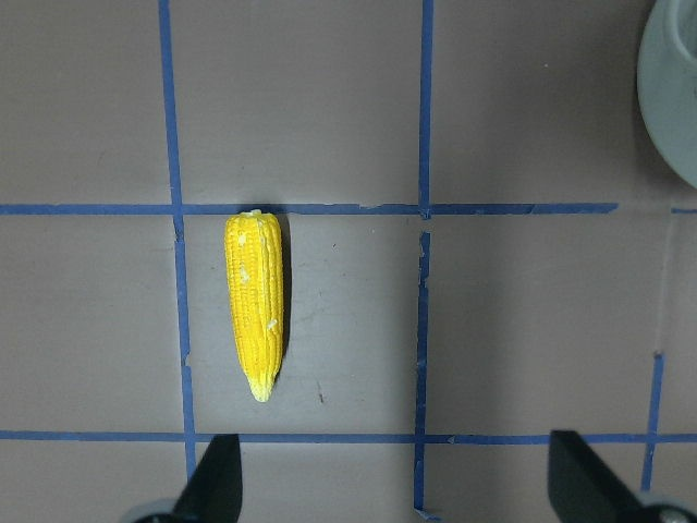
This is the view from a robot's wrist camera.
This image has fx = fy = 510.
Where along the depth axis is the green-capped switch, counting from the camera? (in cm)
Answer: no green-capped switch visible
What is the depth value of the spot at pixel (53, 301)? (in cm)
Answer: approximately 44.1 centimeters
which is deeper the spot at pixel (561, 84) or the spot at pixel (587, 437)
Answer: the spot at pixel (587, 437)
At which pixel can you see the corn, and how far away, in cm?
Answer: (256, 305), 39.8 centimeters
